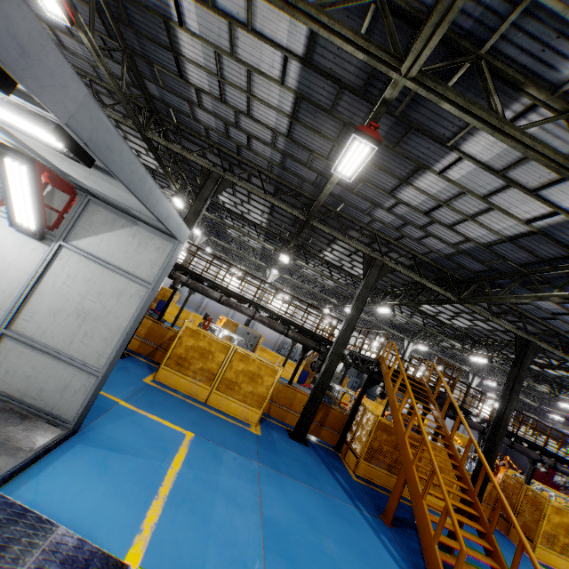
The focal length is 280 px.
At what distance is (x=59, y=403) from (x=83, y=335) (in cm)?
128

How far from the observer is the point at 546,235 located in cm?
793

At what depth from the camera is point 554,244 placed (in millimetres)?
8211

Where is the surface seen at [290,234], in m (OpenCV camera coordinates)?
(0.37, -3.26, 18.44)

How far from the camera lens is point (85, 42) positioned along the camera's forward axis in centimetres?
761

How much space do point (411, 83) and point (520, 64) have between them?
6.22 feet

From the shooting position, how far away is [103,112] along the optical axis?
2.44 m

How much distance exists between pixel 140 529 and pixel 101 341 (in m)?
3.14

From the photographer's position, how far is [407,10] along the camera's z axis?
15.1 feet

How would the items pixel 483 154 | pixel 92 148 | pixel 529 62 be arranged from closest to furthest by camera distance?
pixel 92 148 → pixel 529 62 → pixel 483 154

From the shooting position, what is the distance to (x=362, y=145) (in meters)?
5.91

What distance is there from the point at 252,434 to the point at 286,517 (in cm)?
353

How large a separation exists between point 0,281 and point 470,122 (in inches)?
349

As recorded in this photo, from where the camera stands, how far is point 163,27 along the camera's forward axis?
7.48 metres

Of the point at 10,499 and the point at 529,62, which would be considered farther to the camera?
the point at 529,62

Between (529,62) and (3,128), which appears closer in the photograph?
(3,128)

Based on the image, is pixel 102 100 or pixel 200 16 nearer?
pixel 200 16

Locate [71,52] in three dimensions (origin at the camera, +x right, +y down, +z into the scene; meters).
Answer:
(-7.86, -8.59, 10.51)

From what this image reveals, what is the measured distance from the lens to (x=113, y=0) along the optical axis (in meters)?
7.43

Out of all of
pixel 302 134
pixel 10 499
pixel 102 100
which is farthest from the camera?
pixel 102 100

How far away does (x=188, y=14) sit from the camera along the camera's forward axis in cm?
677

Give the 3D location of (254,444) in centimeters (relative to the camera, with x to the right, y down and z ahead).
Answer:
(-92, 495, 878)

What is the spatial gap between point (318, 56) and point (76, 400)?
8.58 meters
